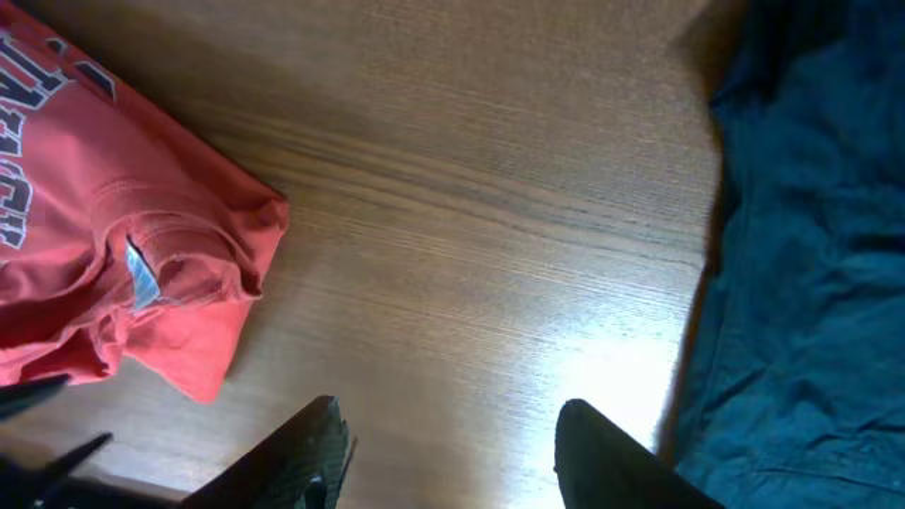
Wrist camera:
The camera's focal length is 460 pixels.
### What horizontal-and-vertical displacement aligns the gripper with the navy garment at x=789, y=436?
About 8.6 inches right and 6.1 inches down.

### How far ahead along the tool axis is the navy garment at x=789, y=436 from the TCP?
Roughly 5.7 inches.

